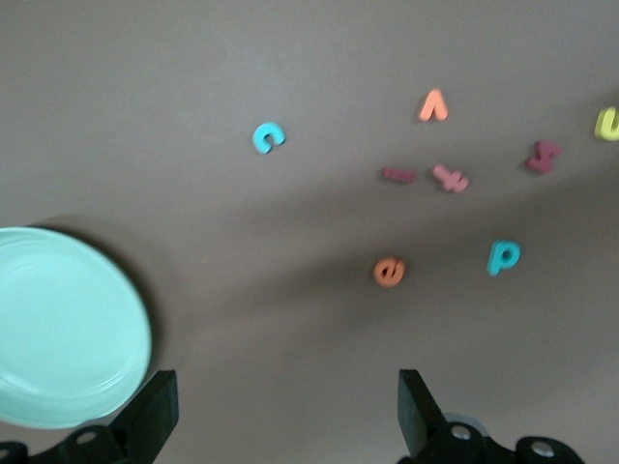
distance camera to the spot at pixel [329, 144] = 326 mm.
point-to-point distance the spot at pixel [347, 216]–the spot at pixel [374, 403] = 202 mm.
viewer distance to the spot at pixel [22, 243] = 328 mm.
